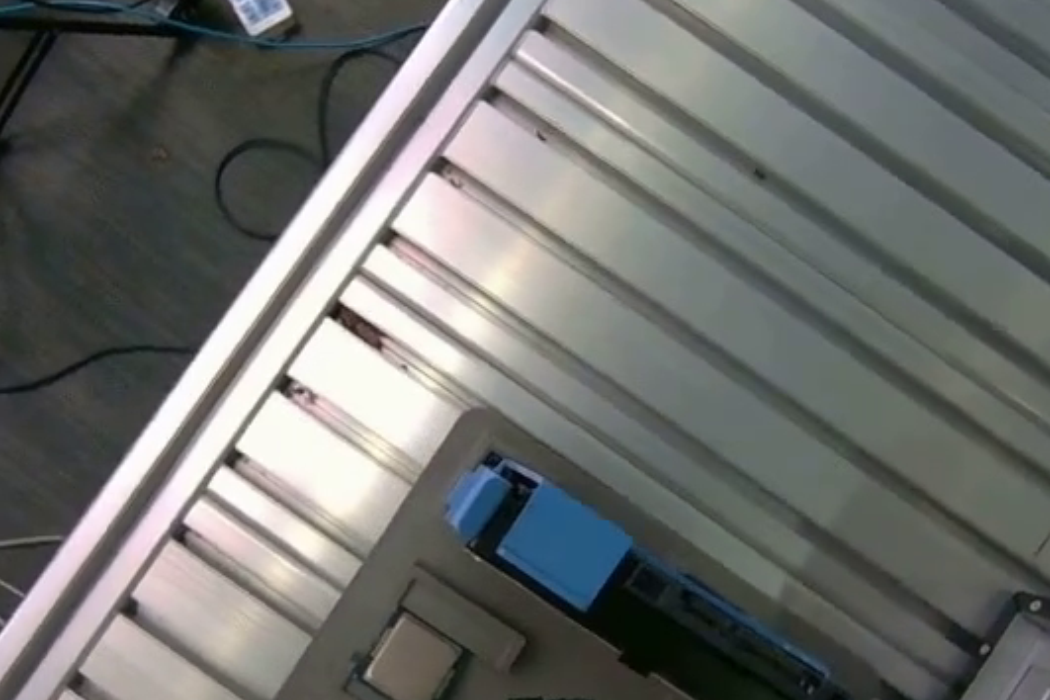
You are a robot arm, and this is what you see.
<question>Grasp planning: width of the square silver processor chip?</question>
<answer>3.1 cm</answer>
